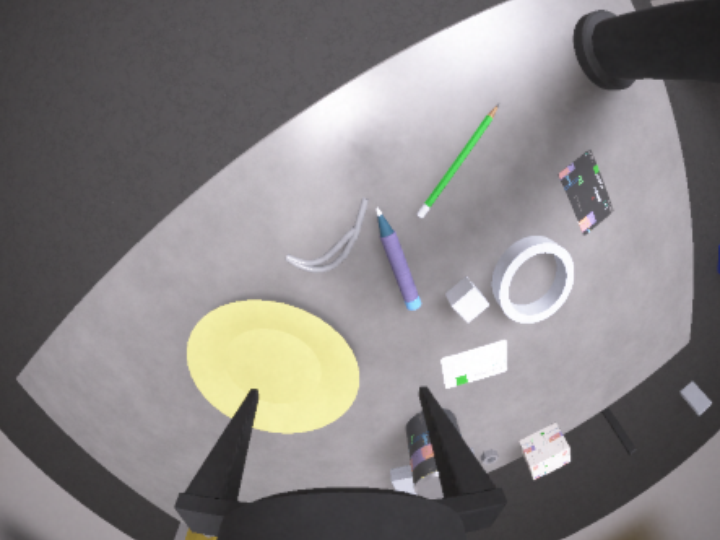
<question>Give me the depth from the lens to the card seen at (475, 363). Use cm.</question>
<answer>40.9 centimeters</answer>
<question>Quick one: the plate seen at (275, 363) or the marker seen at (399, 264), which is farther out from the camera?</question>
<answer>The plate</answer>
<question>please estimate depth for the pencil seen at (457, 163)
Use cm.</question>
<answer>30.3 centimeters</answer>
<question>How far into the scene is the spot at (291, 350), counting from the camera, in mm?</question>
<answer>388 millimeters</answer>
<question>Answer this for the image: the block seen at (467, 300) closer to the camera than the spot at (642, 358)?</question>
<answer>Yes</answer>
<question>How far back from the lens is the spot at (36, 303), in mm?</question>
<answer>1253 millimeters</answer>
